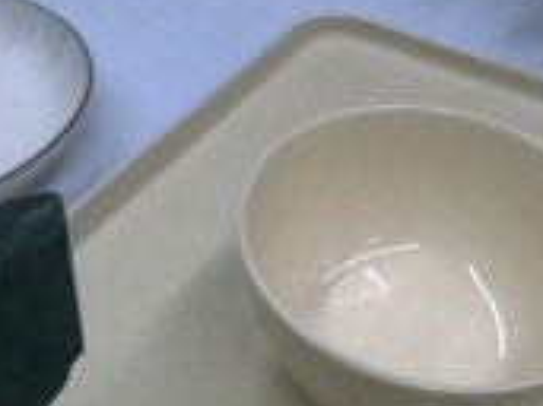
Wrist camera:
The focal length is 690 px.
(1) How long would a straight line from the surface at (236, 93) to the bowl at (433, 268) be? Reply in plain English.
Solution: The bowl at (433, 268) lies at a distance from the surface at (236, 93) of about 14.1 centimeters.
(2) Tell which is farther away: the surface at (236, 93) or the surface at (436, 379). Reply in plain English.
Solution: Comparing how far the surface at (236, 93) and the surface at (436, 379) are from the camera, the farther is the surface at (236, 93).
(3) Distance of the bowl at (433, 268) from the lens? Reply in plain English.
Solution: The range from the camera to the bowl at (433, 268) is 26.9 centimeters.
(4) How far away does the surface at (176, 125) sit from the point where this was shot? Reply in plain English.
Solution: Seen from the camera, the surface at (176, 125) lies at a depth of 32.0 centimeters.
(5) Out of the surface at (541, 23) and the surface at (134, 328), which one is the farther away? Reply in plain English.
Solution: Of the surface at (541, 23) and the surface at (134, 328), the one sitting further away is the surface at (541, 23).
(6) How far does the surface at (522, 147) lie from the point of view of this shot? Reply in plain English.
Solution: The surface at (522, 147) sits 23.7 centimeters from the camera.
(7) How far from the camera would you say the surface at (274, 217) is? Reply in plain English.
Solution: The camera sees the surface at (274, 217) at a depth of 23.8 centimeters.
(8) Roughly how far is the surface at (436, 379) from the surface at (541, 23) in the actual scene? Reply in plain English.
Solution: The distance separating the surface at (436, 379) and the surface at (541, 23) is roughly 29.2 centimeters.
